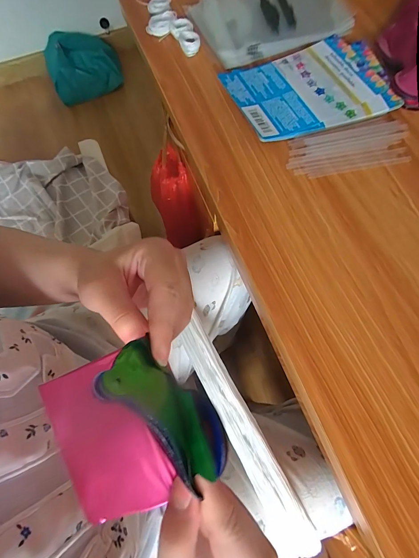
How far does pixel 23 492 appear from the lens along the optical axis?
0.588 ft

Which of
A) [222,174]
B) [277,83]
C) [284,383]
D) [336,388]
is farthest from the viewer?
[284,383]

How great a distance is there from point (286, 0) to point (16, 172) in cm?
67.3

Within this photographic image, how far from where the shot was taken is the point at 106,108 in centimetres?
149.2

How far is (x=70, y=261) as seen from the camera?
0.236 m

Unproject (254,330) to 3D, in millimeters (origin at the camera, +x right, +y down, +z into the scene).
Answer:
(150, 172, 932)

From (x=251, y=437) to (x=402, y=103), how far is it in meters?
0.473

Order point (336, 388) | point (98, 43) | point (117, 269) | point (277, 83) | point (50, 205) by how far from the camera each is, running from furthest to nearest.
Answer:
point (98, 43)
point (50, 205)
point (277, 83)
point (336, 388)
point (117, 269)

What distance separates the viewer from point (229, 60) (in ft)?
1.233

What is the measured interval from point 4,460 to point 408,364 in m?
0.319

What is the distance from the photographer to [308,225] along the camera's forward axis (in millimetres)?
300

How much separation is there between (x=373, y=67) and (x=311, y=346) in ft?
1.195

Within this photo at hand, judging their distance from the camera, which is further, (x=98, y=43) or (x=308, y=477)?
(x=98, y=43)

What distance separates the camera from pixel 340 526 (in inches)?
15.44

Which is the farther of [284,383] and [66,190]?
[284,383]

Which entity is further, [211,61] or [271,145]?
[211,61]

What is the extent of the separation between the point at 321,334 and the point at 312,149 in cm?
21.2

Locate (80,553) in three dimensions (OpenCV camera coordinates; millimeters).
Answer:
(-84, 179, 183)

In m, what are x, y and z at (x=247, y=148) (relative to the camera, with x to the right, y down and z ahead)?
(0.045, -0.153, 0.328)

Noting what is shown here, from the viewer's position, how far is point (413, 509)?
22.2 cm

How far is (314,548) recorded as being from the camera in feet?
1.280

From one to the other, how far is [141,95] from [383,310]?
5.148ft

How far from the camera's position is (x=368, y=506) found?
224 mm
